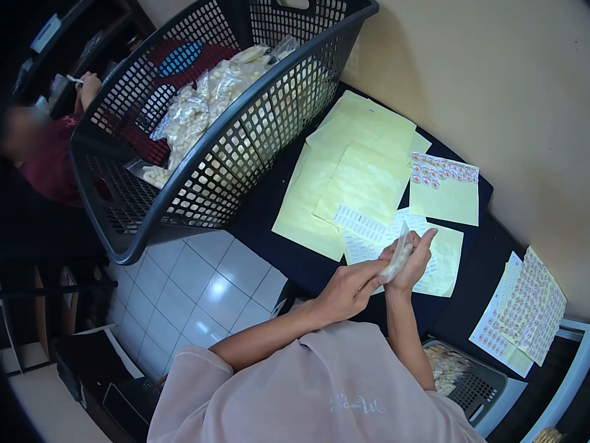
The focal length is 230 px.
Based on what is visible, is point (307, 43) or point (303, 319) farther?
point (303, 319)

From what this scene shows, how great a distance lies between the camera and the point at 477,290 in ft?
1.482

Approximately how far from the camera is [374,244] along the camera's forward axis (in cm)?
47.6

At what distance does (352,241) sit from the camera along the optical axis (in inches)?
18.93

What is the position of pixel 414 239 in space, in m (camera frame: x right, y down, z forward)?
(0.188, 0.027, 0.322)

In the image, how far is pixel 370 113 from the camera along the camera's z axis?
20.78 inches

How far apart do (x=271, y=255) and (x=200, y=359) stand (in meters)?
0.285

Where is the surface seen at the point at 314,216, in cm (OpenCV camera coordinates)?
(4.2, -1.0, 49.7)

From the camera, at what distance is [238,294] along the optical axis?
1432mm

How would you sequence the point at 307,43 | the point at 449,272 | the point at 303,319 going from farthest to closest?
1. the point at 449,272
2. the point at 303,319
3. the point at 307,43

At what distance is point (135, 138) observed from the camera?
456mm

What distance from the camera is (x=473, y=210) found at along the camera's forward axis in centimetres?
45.0

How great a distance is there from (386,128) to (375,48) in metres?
0.215

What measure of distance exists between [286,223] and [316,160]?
0.161 meters

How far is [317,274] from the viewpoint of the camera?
19.65 inches

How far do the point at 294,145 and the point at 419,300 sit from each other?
472mm

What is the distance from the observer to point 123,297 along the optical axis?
1.593 metres

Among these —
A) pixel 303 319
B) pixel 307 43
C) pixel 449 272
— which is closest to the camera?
pixel 307 43

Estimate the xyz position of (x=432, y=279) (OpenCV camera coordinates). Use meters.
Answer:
(0.312, 0.132, 0.439)

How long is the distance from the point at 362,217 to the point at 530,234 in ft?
2.118

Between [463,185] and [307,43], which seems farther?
[463,185]

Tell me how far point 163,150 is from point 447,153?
2.581ft
